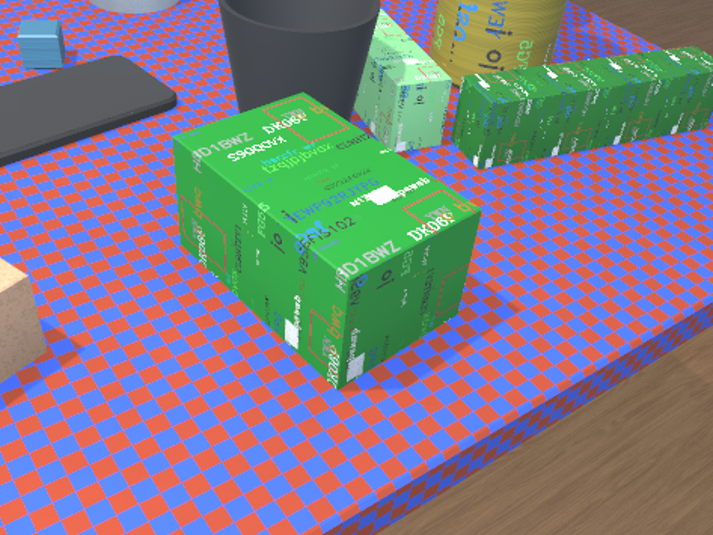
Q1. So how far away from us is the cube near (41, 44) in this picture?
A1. Around 517 millimeters.

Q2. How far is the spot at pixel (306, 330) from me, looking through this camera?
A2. 339 millimeters.

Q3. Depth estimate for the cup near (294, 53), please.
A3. The cup near (294, 53) sits about 412 millimeters away.

